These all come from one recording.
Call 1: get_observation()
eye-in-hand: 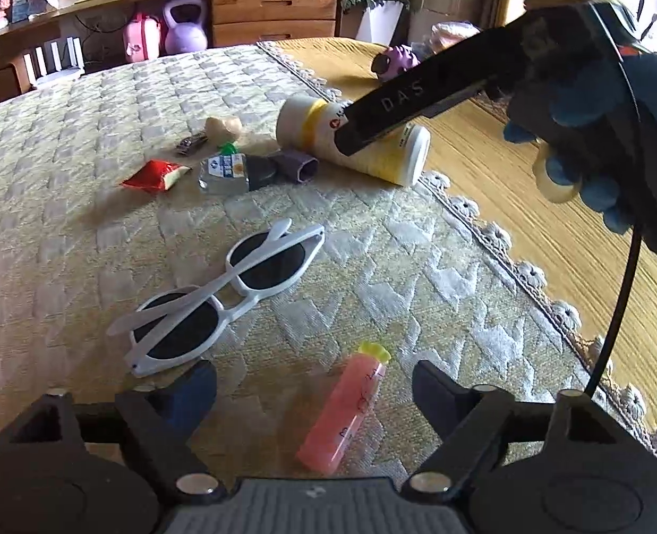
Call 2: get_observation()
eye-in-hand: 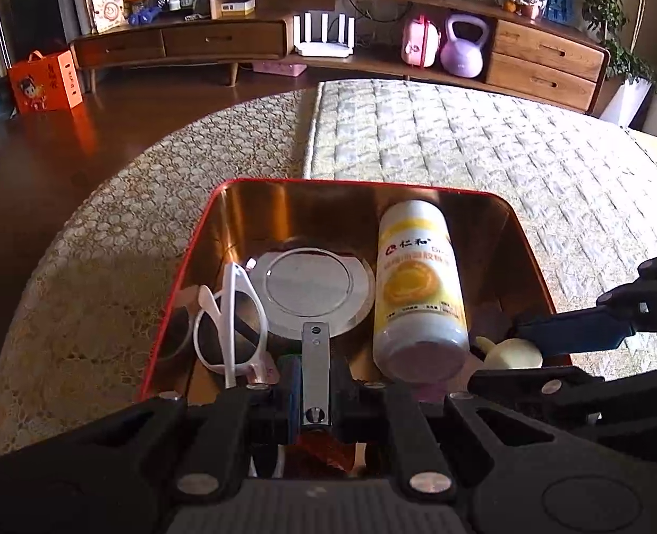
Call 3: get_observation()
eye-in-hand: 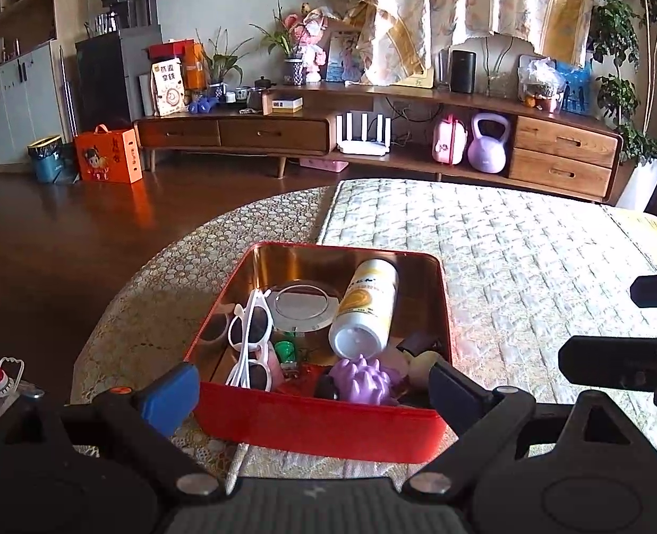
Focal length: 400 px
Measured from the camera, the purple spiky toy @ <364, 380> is 10.0 inches away.
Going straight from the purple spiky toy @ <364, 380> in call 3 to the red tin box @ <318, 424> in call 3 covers 1.7 inches.
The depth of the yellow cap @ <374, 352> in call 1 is 6.7 inches.
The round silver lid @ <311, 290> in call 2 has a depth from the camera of 8.6 inches.
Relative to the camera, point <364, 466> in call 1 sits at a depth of 5.8 inches.
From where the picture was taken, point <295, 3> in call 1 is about 52.1 inches away.
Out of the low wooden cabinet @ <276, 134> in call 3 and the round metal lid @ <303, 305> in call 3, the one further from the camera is the low wooden cabinet.
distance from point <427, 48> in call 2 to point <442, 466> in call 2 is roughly 65.7 inches
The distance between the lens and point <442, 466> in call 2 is 2.4 inches.
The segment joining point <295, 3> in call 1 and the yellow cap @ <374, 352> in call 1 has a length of 62.4 inches.
